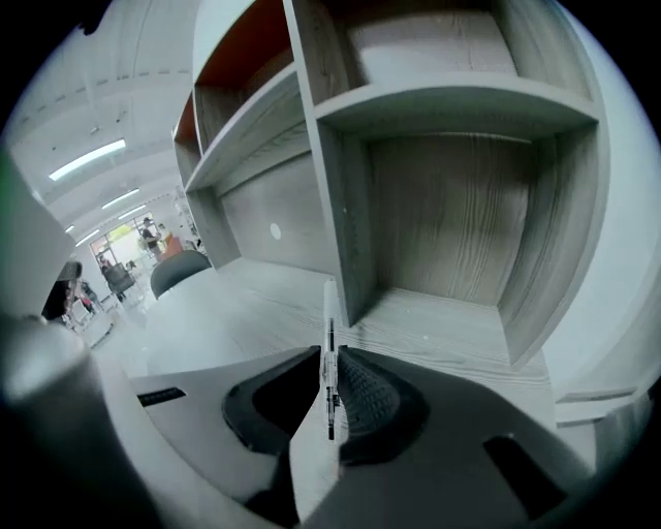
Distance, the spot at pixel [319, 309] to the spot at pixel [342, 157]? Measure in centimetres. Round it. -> 25 centimeters
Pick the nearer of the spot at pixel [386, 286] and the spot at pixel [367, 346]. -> the spot at pixel [367, 346]
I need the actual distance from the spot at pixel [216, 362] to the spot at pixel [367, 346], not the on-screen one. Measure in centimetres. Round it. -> 26 centimeters
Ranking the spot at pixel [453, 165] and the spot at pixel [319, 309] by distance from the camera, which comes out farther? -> the spot at pixel [319, 309]
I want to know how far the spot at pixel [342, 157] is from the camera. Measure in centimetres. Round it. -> 16 centimeters
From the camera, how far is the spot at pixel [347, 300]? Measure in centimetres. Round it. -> 22 centimeters
